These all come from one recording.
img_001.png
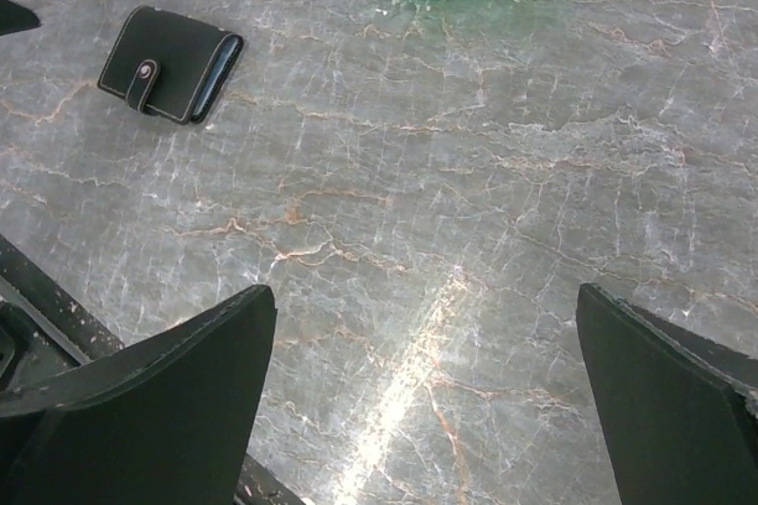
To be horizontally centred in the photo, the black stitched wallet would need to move right.
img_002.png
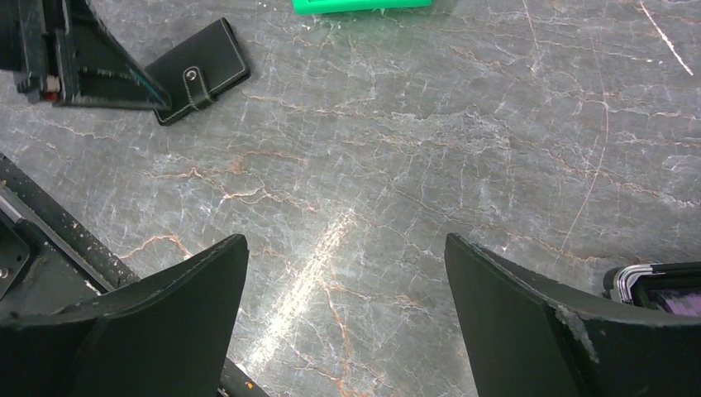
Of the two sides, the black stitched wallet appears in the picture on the left.
